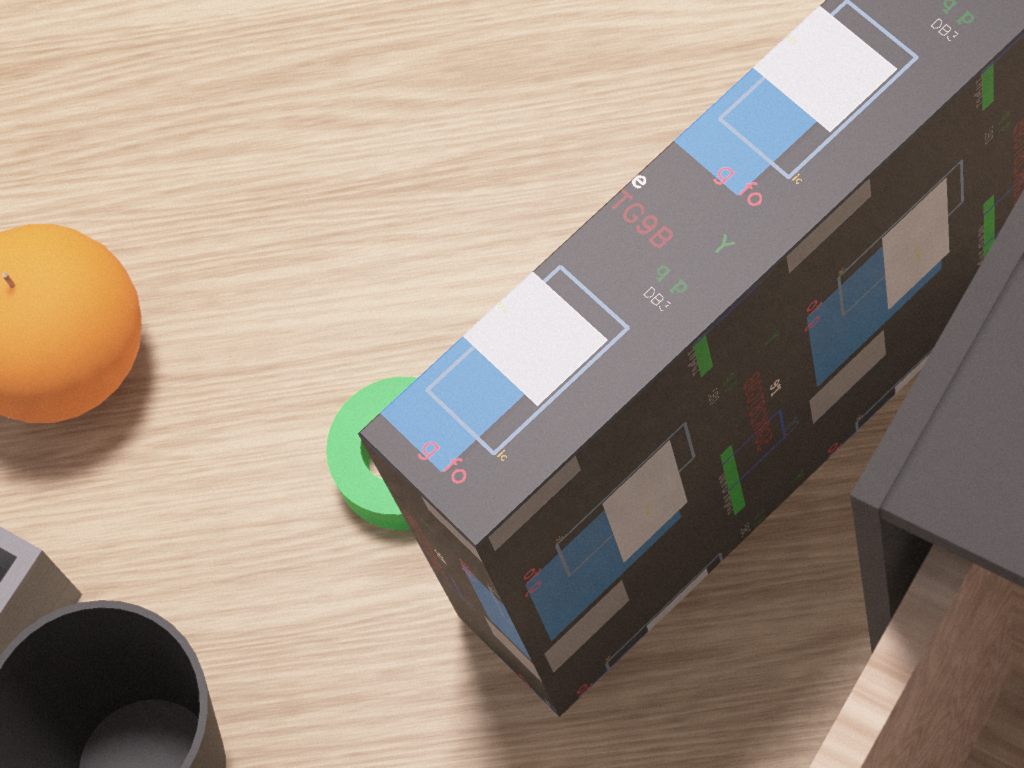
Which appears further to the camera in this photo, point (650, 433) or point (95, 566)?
point (95, 566)

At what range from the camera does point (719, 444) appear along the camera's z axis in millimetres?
1069

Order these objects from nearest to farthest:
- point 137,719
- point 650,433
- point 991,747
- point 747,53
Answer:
point 991,747 → point 650,433 → point 137,719 → point 747,53

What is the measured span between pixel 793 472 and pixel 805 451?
0.038 feet

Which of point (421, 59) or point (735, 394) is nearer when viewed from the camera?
point (735, 394)

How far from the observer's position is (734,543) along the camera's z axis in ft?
3.808

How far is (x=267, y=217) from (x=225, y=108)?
0.059 metres

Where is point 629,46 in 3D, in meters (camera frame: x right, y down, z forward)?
(0.051, -0.147, 1.262)

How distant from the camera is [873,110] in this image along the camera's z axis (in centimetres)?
100.5

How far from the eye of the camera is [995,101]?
40.73 inches

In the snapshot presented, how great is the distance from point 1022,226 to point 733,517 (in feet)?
2.060

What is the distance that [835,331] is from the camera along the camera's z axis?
1.077m

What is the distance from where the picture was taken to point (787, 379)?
1.075 m

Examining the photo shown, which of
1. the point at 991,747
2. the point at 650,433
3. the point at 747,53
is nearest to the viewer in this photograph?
the point at 991,747

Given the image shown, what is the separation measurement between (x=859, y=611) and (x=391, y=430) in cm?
25.2

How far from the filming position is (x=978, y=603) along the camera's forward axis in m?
0.556

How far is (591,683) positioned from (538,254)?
192 mm

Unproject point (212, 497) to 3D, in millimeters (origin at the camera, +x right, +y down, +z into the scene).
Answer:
(-125, 47, 1210)

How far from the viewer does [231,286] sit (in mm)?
1247

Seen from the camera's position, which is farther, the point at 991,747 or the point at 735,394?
the point at 735,394

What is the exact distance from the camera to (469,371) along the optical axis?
0.991 m

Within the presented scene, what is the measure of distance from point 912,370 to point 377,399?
0.219 meters

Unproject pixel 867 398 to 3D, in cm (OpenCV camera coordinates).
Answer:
(14.2, 0.6, 115.8)
